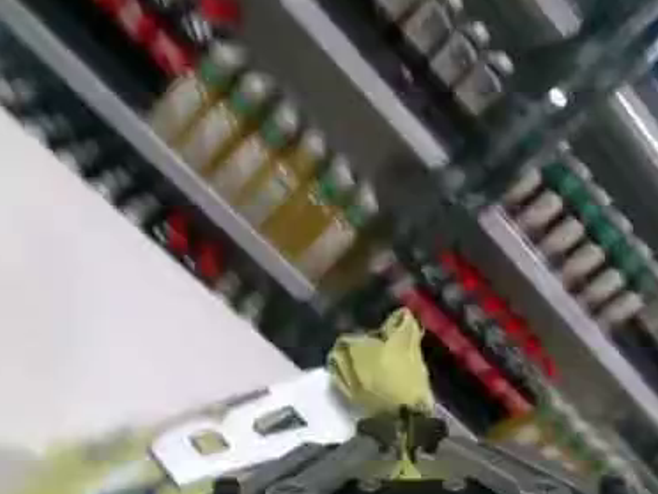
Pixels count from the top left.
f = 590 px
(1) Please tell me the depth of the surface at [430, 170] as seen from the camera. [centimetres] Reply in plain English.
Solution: Maybe 112.8 cm.
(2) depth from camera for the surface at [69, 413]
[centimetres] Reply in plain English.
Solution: Looks like 33.6 cm.
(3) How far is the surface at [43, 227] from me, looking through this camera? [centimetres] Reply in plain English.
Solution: 45.2 cm, roughly.
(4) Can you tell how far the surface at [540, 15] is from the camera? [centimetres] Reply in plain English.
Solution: About 112.6 cm.
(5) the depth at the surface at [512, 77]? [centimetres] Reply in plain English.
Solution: Its depth is about 110.1 cm.
